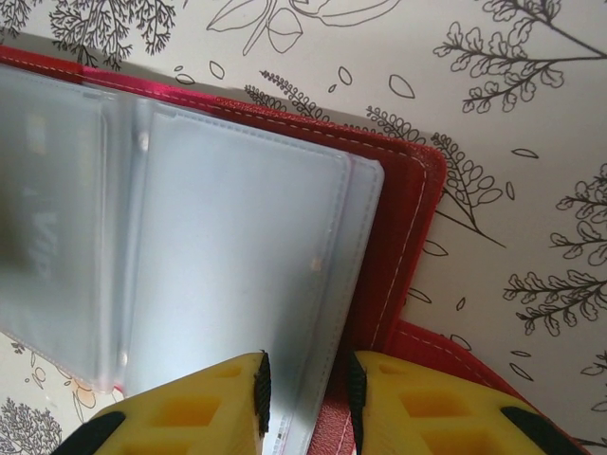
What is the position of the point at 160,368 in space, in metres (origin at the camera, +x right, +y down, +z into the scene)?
(-0.044, 0.043, 0.111)

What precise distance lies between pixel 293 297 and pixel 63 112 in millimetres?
82

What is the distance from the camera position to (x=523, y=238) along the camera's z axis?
7.8cm

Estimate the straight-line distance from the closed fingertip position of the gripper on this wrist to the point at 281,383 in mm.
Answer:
9

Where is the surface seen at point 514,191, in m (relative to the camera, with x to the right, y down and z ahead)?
(0.044, -0.007, 0.077)

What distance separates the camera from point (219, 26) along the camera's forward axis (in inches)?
3.69

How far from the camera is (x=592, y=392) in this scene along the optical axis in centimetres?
7.9

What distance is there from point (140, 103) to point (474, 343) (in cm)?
10.3

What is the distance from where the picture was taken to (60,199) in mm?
109

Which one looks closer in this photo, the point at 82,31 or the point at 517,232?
the point at 517,232

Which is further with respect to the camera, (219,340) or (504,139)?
(219,340)

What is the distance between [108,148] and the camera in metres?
0.098

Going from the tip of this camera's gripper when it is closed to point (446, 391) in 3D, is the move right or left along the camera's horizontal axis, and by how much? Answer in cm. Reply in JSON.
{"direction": "right", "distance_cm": 2.5}

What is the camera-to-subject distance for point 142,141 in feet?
0.322

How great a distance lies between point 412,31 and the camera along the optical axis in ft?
0.258

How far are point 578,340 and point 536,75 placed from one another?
5.6 centimetres

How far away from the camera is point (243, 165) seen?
0.087 meters

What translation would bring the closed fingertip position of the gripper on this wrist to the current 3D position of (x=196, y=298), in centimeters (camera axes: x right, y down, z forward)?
(-3.1, -1.6, 0.6)

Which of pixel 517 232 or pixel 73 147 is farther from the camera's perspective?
pixel 73 147

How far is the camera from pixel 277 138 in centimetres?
8.4

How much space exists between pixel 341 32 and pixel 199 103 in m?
0.041

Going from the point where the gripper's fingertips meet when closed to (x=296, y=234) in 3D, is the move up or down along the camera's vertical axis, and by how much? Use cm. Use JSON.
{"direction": "up", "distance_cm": 3.4}

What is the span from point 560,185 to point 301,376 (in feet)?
0.237

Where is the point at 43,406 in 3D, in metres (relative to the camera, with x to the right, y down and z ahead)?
(-0.108, 0.073, 0.150)

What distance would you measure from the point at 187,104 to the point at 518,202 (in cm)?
8.4
